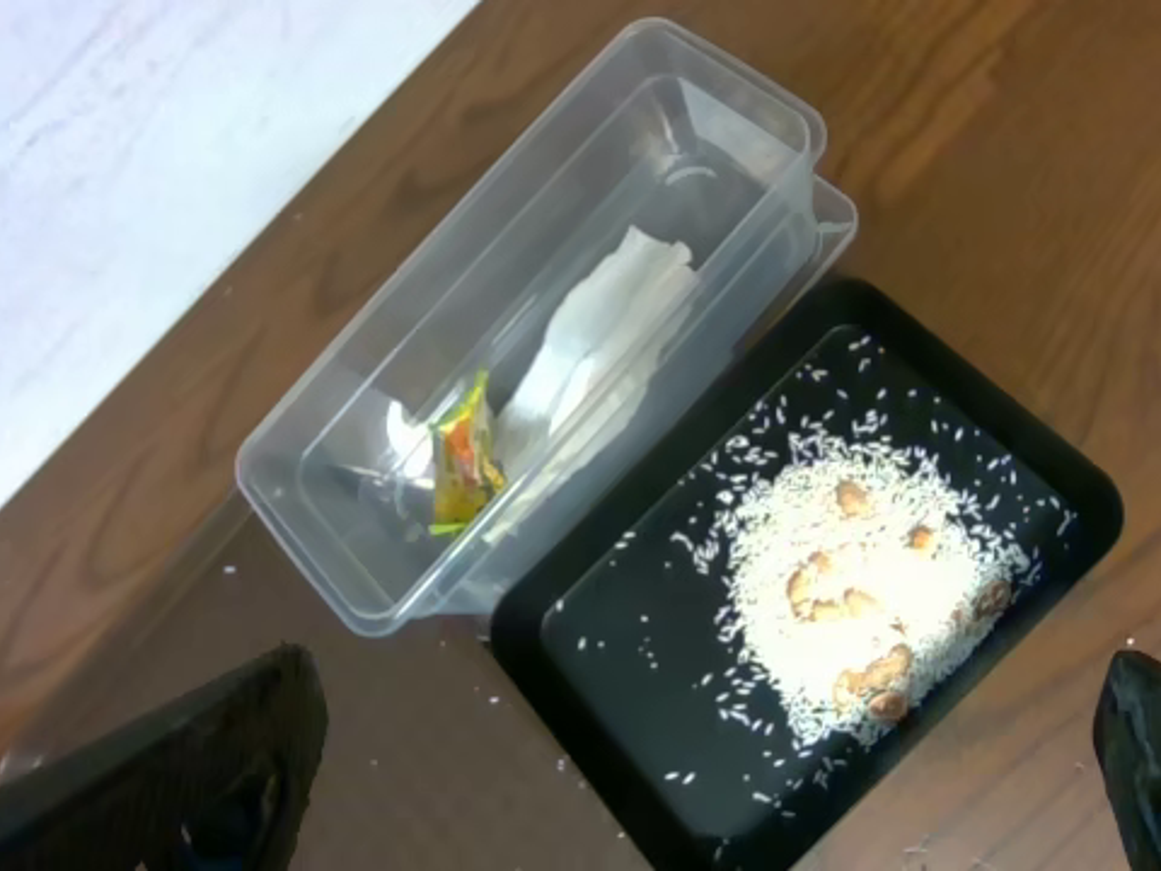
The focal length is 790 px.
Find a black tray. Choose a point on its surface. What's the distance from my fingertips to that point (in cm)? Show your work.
Where the fingertips would meet: at (697, 719), depth: about 9.5 cm
Black tray: at (617, 591), depth: about 42.8 cm
Forward = object depth - fingertip depth = 42.8 - 9.5 = 33.3 cm
Right of the fingertips: about -4.4 cm
Down from the fingertips: about 5.2 cm
Straight-line distance = sqrt(forward^2 + right^2 + down^2) = sqrt(33.3^2 + (-4.4)^2 + 5.2^2) = 34.0 cm
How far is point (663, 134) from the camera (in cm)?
46.2
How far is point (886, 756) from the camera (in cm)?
37.2
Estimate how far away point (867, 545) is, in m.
0.400
